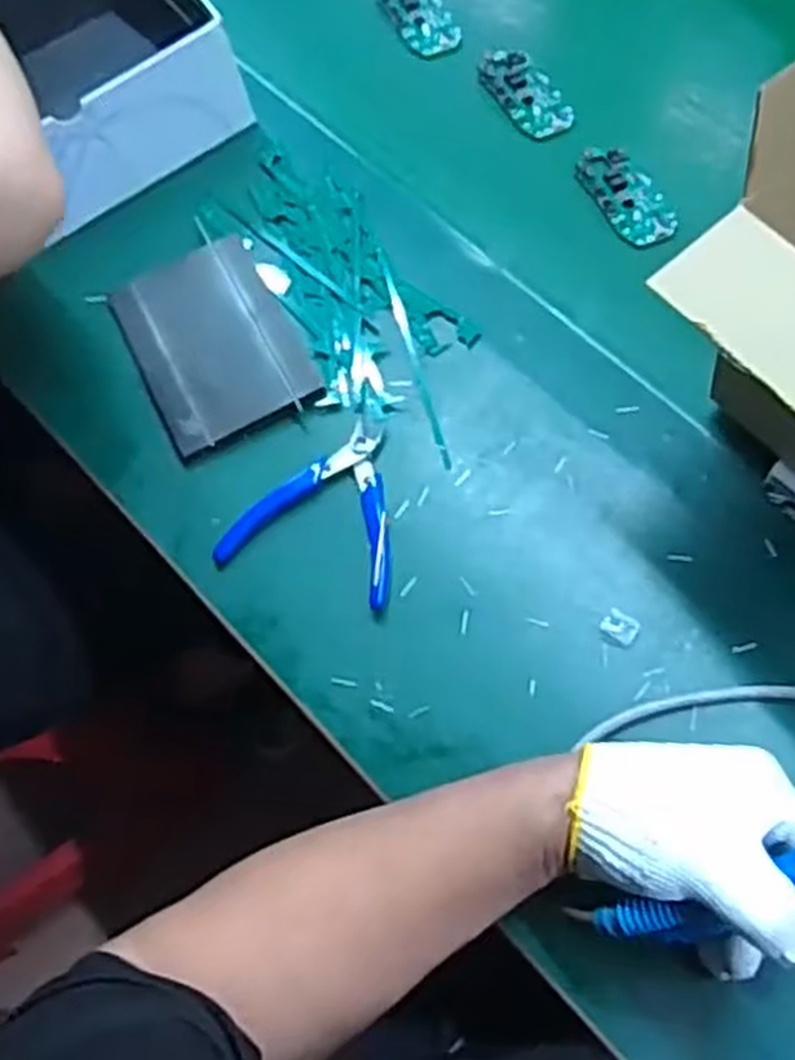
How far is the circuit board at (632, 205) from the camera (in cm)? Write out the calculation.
Opposite edges: (591, 149), (661, 243)
Actual size parallel to the image plane ≈ 8.6 cm
Size in the image = √((661 − 591)² + (243 − 149)²) = 117 px
Focal length ≈ 980 px
Distance = focal length × actual size ÷ size in the image = 980 × 8.6 ÷ 117 = 72.0 cm
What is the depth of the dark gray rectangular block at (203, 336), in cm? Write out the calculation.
Opposite edges: (173, 261), (255, 426)
Actual size parallel to the image plane ≈ 12.3 cm
Size in the image = √((255 − 173)² + (426 − 261)²) = 184 px
Distance = focal length × actual size ÷ size in the image = 980 × 12.3 ÷ 184 = 65.5 cm
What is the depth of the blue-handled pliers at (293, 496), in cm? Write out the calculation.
Opposite edges: (373, 426), (374, 614)
Actual size parallel to the image plane ≈ 11.7 cm
Size in the image = √((374 − 373)² + (614 − 426)²) = 188 px
Distance = focal length × actual size ÷ size in the image = 980 × 11.7 ÷ 188 = 61.0 cm
